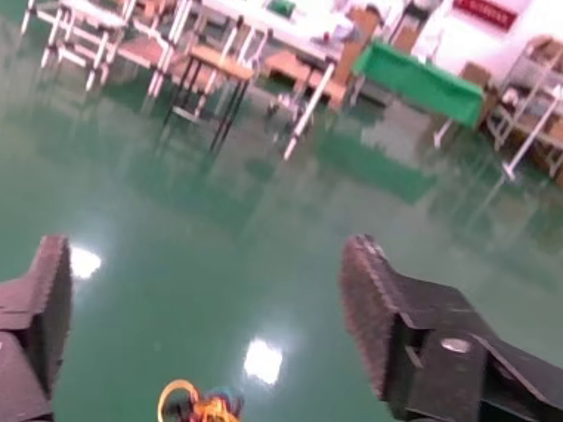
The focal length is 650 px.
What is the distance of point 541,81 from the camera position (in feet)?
23.06

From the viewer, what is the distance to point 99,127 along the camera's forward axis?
10.989ft

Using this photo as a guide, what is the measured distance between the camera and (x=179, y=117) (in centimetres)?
411.1

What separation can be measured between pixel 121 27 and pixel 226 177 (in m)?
1.10

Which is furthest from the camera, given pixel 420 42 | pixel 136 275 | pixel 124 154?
pixel 420 42

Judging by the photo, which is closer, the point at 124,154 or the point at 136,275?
the point at 136,275

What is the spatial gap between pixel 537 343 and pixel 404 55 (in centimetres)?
310.6

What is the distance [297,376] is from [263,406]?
0.26 meters

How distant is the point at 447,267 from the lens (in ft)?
12.88

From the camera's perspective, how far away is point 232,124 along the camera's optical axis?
4.44 m

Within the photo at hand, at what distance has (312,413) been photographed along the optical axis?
214.3 cm

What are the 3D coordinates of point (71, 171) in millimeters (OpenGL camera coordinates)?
(-938, 176, -2774)

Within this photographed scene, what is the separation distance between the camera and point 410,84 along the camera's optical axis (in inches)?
236.60

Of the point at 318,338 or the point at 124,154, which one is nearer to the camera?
the point at 318,338

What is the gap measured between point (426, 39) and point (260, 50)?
6.251 feet

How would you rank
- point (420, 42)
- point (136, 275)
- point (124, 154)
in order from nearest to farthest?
point (136, 275), point (124, 154), point (420, 42)

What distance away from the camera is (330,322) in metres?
2.72

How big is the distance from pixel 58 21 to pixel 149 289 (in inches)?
90.29

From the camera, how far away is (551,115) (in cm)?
686.1

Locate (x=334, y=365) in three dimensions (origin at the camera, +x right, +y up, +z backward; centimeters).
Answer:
(18.6, -57.8, -245.7)

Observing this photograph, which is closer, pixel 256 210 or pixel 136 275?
pixel 136 275

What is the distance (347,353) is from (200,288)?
25.06 inches

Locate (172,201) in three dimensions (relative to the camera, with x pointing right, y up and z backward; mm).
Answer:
(-524, 45, -3015)
